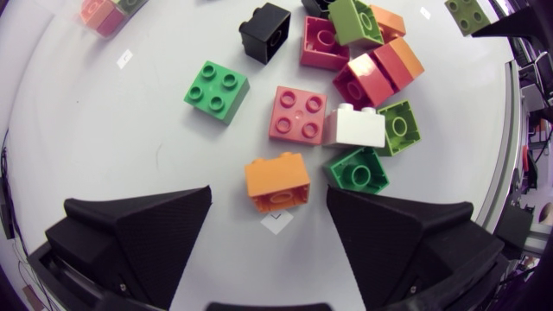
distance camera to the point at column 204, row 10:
14.3 cm
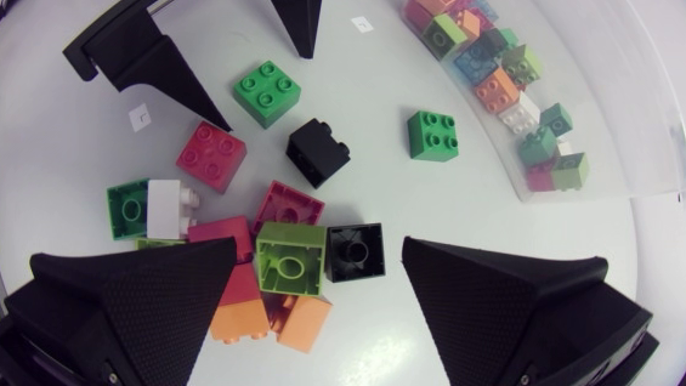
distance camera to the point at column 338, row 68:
19.7 cm
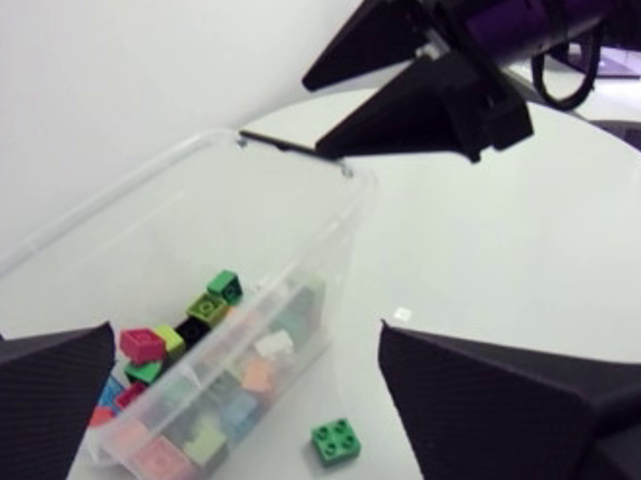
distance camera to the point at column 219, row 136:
40.1 cm
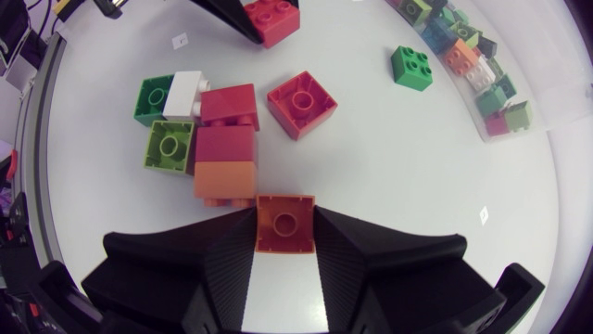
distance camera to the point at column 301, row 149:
14.2 cm
